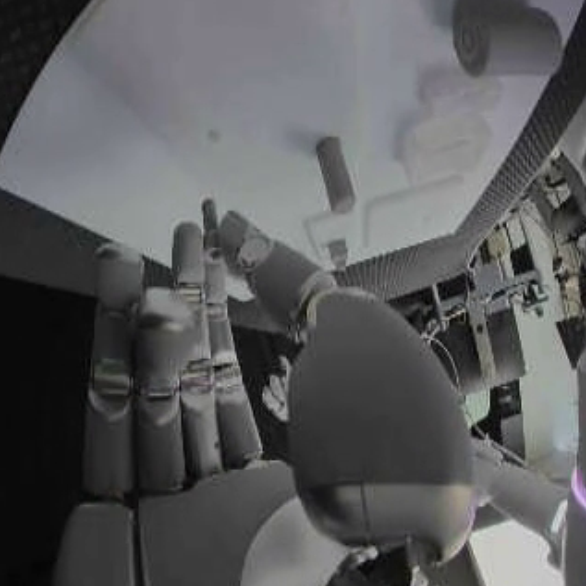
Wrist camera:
<question>Looking at this photo, would you say pixel (455, 202) is nearer to the camera than the short cylinder @ (331, 172)? True or false?</question>
<answer>False</answer>
<question>Need the closer of pixel (294, 228) and pixel (128, 145) to the camera. Use a full sentence.</question>
<answer>From the camera's viewpoint, the closer of pixel (294, 228) and pixel (128, 145) is pixel (128, 145).</answer>
<question>Nearer to camera: pixel (126, 172), or pixel (172, 106)? Use a full sentence.</question>
<answer>Comparing how far pixel (126, 172) and pixel (172, 106) are from the camera, the nearer is pixel (172, 106).</answer>
